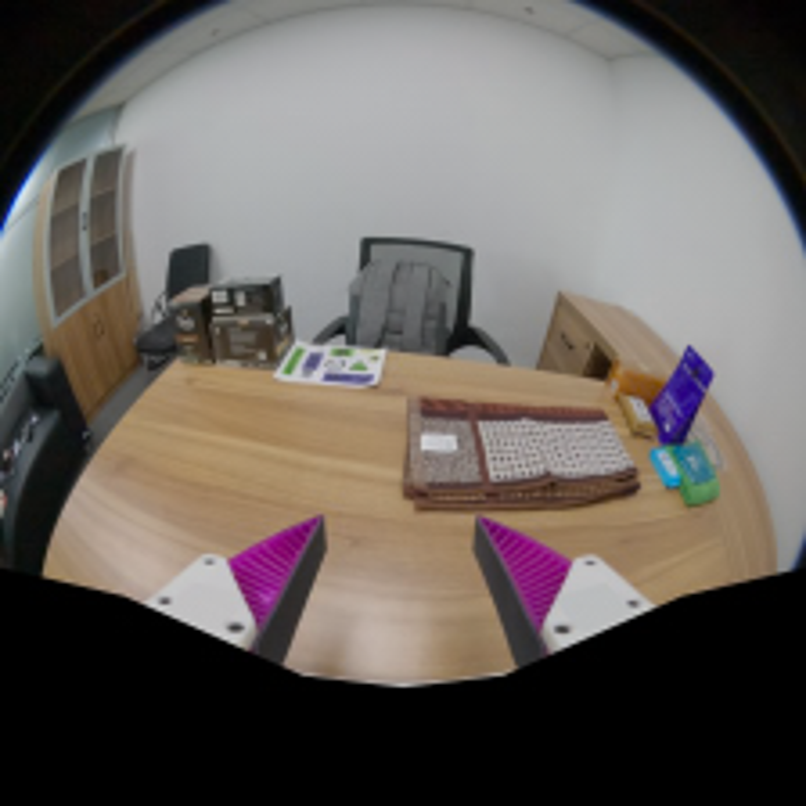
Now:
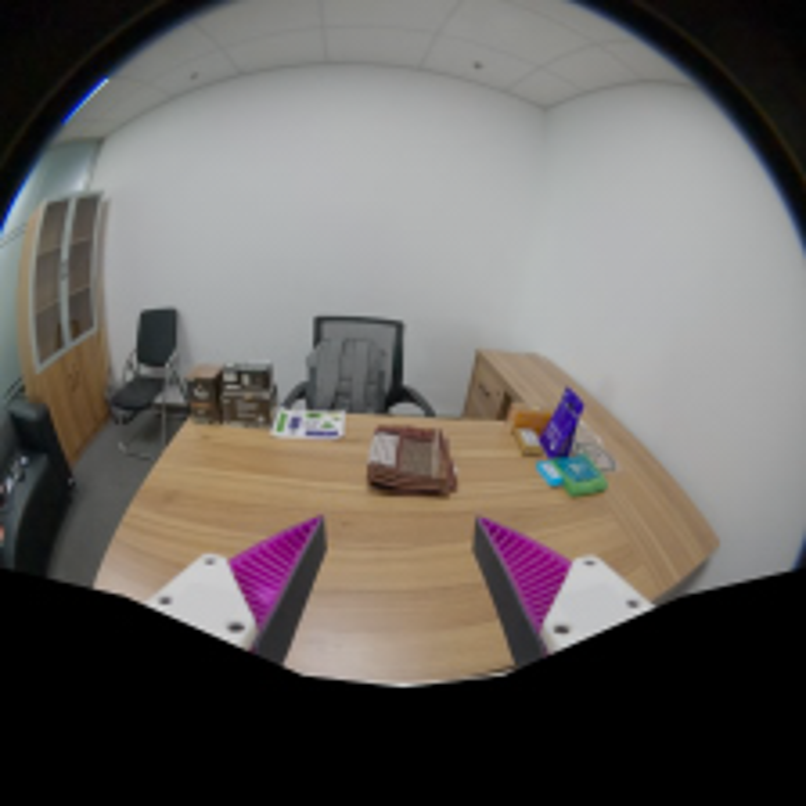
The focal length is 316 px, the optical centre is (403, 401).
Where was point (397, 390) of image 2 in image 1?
[463, 330]
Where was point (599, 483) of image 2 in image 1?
[714, 488]
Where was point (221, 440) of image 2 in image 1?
[206, 385]
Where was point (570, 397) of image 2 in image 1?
[694, 360]
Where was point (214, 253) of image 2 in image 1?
[249, 182]
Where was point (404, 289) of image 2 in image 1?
[473, 217]
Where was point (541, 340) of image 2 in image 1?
[628, 292]
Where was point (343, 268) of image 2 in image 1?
[400, 190]
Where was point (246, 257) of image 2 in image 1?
[286, 182]
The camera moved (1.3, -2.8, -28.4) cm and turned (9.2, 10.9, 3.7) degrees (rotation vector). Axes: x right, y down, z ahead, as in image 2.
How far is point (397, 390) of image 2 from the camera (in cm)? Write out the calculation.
Same point in image 1: (463, 330)
Lens distortion: small
Corrected for the turn = (463, 330) rotated by (-9.2, -10.9, -3.7) degrees = (399, 381)
Disparity in y = 381 - 390 = -9 px, too small to triangulate
Depth by eye ~ 144.1 cm
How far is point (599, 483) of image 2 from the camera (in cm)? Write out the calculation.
Same point in image 1: (714, 488)
Lens distortion: too large to triangulate
Depth by eye ~ 70.5 cm
